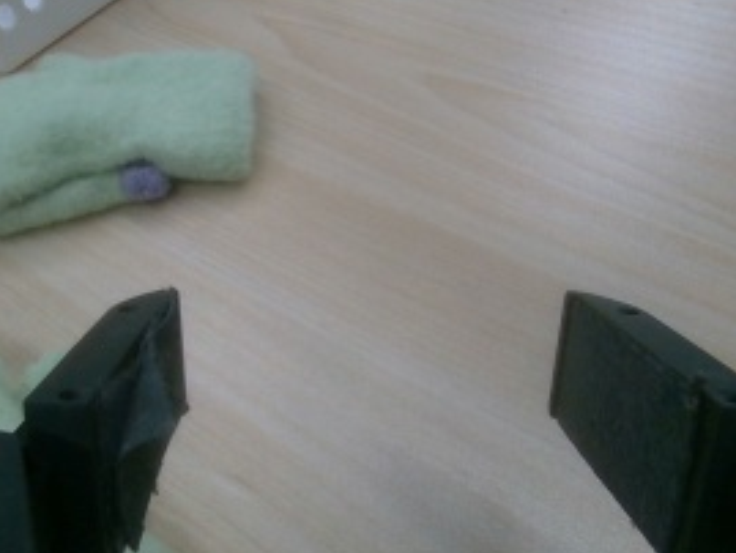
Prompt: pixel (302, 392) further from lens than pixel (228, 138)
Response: no

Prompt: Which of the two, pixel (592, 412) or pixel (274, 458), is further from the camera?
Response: pixel (274, 458)

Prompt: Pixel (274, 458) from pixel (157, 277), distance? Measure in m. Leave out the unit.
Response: 0.071

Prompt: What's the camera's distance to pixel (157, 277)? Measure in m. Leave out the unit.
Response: 0.180

